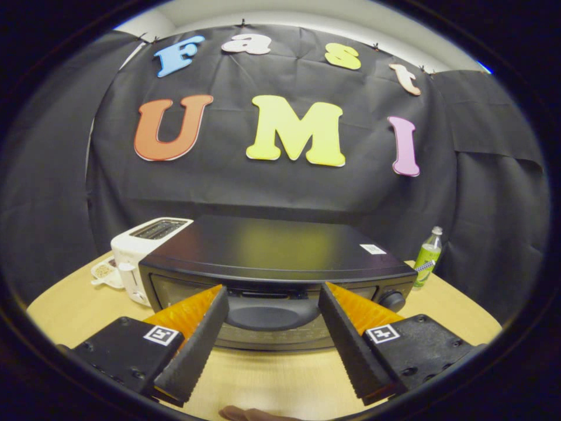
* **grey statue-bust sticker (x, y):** Not in the image
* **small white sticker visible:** Yes
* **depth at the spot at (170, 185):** 557 millimeters
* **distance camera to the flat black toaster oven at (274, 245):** 245 millimeters
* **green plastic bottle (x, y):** (428, 257)
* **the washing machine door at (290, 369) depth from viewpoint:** Not in frame
